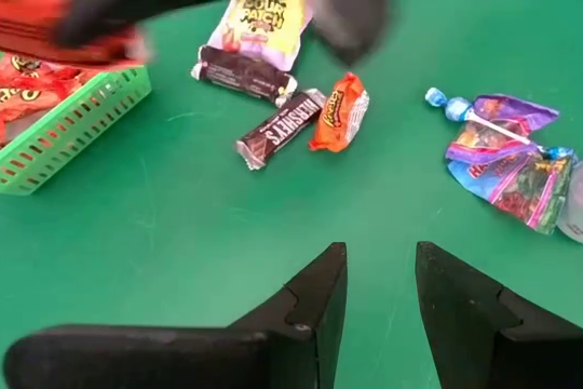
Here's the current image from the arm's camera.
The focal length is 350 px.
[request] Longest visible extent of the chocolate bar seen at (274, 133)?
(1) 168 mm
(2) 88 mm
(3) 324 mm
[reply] 2
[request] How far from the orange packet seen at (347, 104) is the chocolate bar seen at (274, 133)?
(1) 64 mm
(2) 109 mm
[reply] 1
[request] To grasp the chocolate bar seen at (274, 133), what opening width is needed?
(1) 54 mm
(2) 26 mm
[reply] 2
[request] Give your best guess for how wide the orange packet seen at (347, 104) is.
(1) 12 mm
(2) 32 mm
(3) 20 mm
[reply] 2
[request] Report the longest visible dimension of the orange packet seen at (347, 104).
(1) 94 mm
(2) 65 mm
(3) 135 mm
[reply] 2
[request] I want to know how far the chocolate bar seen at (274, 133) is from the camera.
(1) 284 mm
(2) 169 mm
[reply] 1
